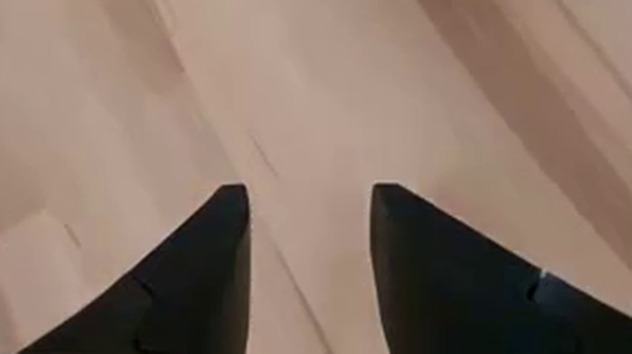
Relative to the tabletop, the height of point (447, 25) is 0 mm.
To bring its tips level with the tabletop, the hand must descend 214 mm.
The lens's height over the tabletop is 324 mm.
